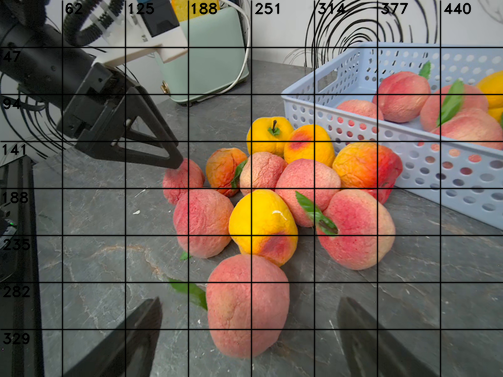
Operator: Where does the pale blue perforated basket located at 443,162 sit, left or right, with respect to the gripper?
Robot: right
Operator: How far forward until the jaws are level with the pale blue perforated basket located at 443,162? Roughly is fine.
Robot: about 14 cm
